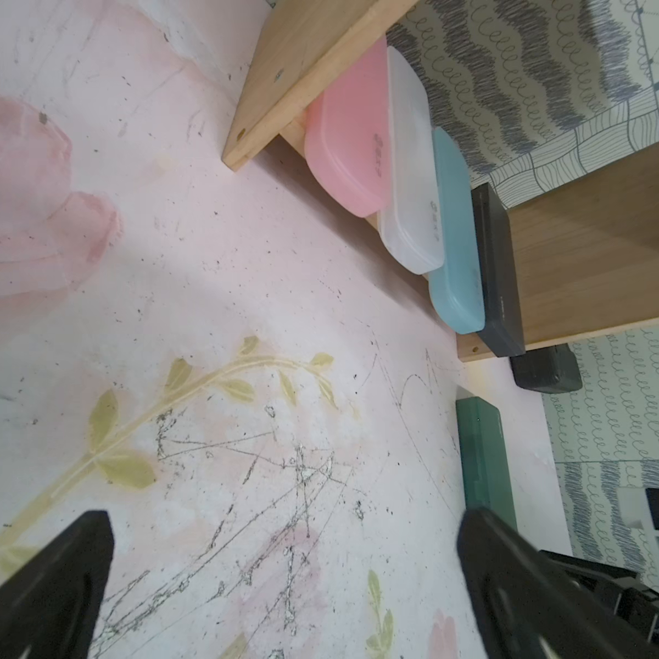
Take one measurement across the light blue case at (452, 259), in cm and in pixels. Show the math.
Physical span ≈ 21.7 cm
Edge pixels: (439, 127), (460, 333)
Apparent span = √((460 - 439)² + (333 - 127)²) = 207 px
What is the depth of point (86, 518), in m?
0.089
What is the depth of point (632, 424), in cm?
67.0
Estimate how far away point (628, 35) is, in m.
0.413
